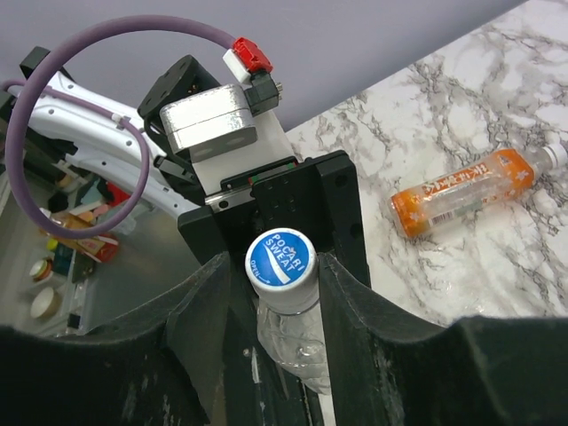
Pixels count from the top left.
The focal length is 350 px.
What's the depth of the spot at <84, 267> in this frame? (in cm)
The camera is 86.5 centimetres from the spot at <84, 267>.
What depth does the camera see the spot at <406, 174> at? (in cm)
Around 57.3 centimetres.
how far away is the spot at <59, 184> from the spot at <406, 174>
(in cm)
Just about 270.0 centimetres.
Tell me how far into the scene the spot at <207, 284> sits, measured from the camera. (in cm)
Looks like 10.6 centimetres.
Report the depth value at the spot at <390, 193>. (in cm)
Roughly 57.1 centimetres from the viewpoint.
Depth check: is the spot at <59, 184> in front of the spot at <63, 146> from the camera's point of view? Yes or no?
No.
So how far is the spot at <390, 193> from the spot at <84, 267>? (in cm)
75.6 centimetres or so.
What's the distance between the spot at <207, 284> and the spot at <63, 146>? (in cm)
41.9 centimetres
